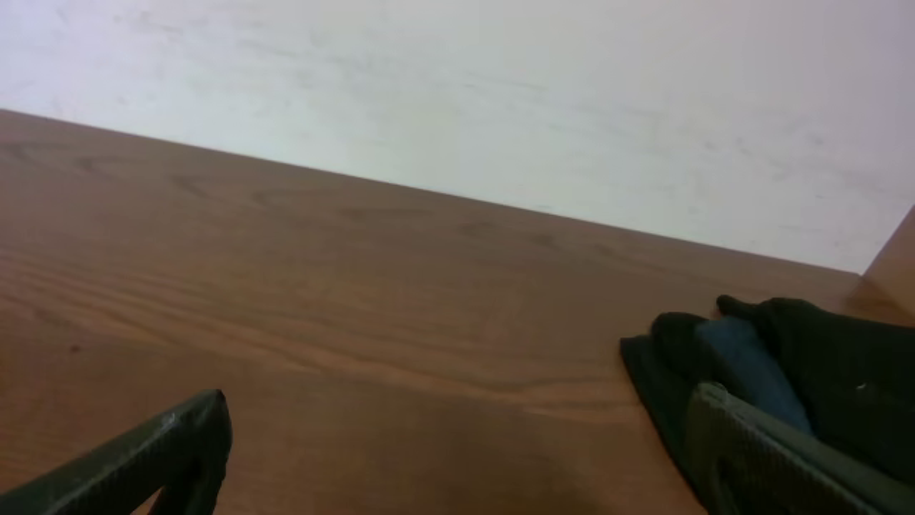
[INFO] end effector approach offset of the black garment at (844, 356): 23.5 cm
[INFO] the blue cloth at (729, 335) lateral offset relative to the gripper: 23.8 cm to the right
[INFO] the blue cloth ahead of fingertips along the approach axis: 26.5 cm
